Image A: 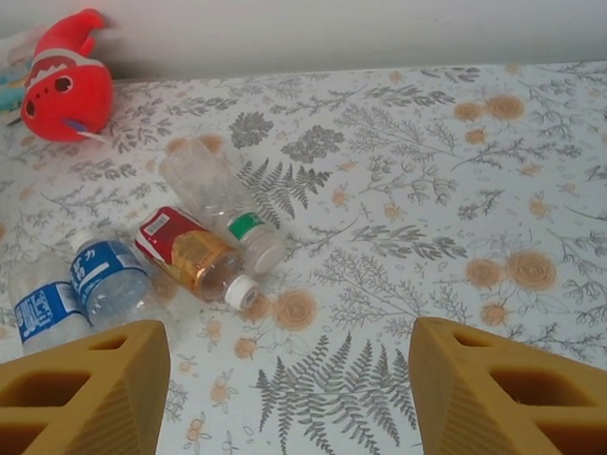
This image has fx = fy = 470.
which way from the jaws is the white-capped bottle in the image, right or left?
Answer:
left
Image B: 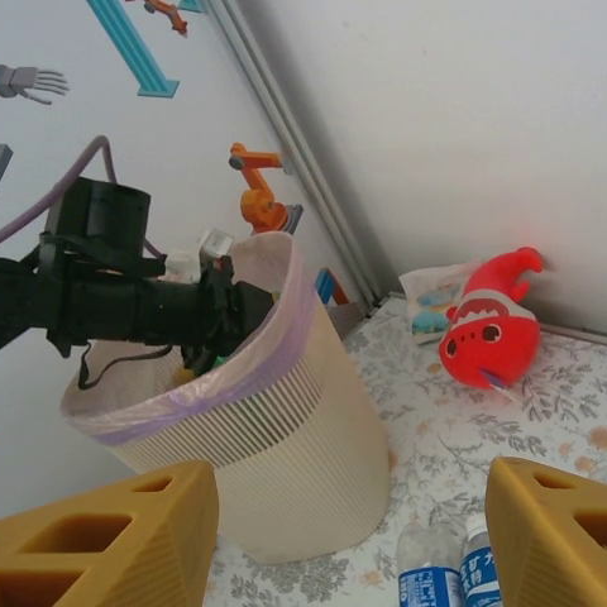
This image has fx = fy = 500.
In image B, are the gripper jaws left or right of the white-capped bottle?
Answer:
left
